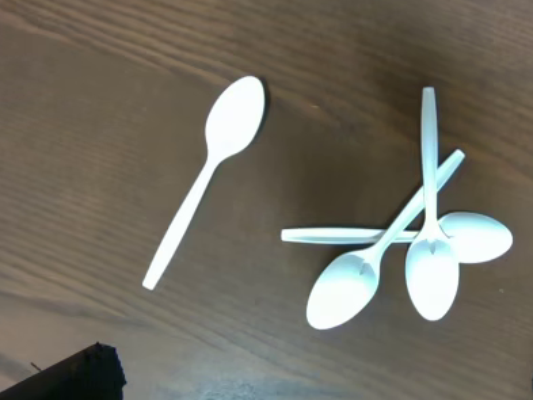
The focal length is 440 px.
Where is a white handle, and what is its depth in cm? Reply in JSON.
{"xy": [182, 218], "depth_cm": 31.9}
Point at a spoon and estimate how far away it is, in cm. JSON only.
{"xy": [233, 118], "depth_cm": 32.3}
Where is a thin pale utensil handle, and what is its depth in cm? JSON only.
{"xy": [450, 164], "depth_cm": 33.0}
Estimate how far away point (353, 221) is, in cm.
32.3
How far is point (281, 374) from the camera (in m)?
0.301
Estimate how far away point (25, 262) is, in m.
0.309
